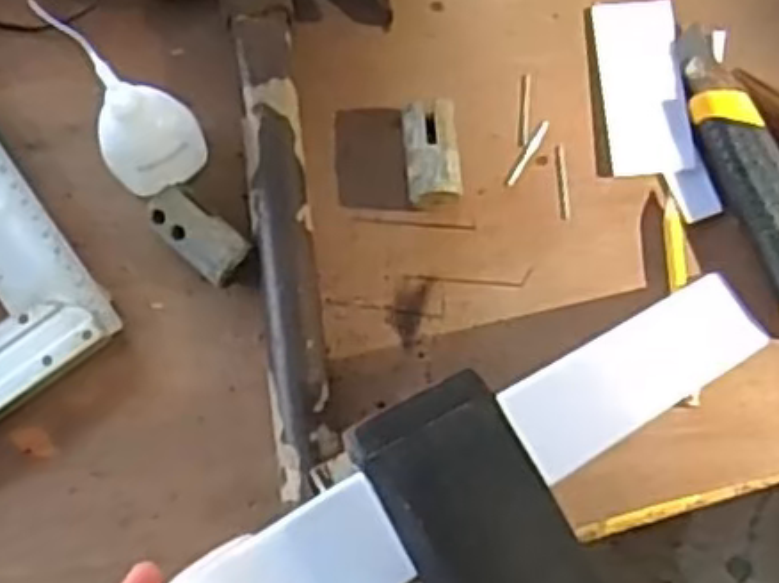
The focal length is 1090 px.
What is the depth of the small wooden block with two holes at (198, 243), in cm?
51.1
